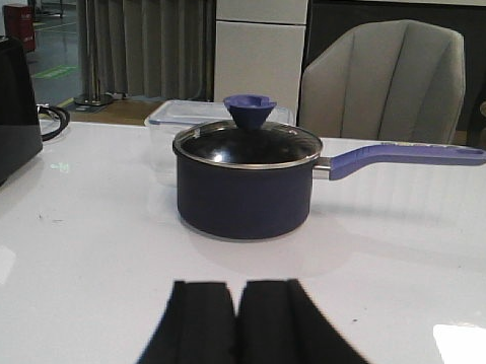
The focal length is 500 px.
How far apart, point to point, are the blue handle seen at (403, 154) and point (458, 284)? (in millimeters)
Answer:
Roughly 145 mm in a straight line.
Which of these two is further from the camera: point (458, 284), point (197, 119)?
Answer:
Point (197, 119) is the more distant one.
Please report the distance between the lens and the blue handle seen at (403, 154). (in millimeters)
Answer:
Looks like 550 mm.
distance from camera to point (228, 261)? (in millimeters)
Answer:
506 mm or so.
What's the length of the vector from point (228, 261) to point (125, 340)? (in millimeters)
Answer:
About 148 mm apart.
what is distance of point (80, 173) to the camera
(in millimeters)
Answer:
The depth is 704 mm.
closer one? point (125, 340) / point (324, 163)
Answer:
Point (125, 340), by the look of it.
From where this photo was taken, how far away is point (446, 108)? (in millimeters)
Answer:
Its depth is about 1397 mm.
